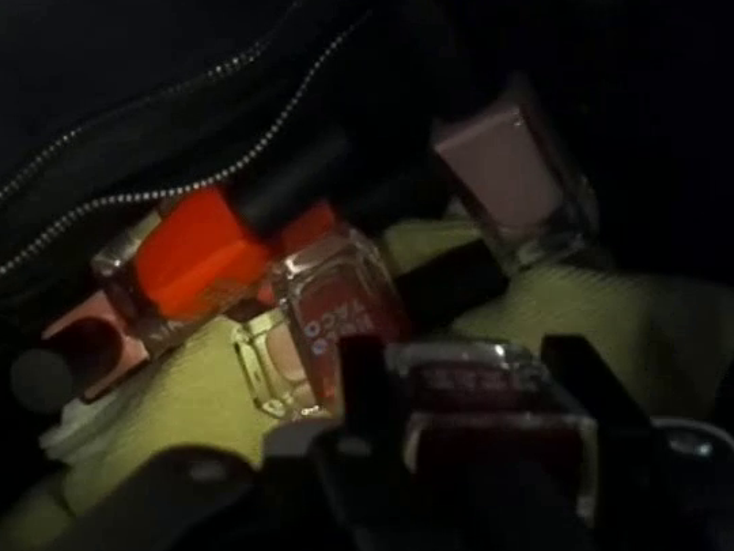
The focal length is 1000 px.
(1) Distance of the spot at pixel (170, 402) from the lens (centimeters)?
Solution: 29.4
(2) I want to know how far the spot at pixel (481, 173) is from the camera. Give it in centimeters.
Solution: 24.8
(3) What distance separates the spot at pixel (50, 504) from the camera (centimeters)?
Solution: 30.9
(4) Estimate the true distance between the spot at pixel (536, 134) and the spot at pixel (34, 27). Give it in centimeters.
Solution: 11.9
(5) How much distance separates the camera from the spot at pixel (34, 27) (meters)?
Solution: 0.206
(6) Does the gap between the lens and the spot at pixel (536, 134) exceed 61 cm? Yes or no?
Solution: No
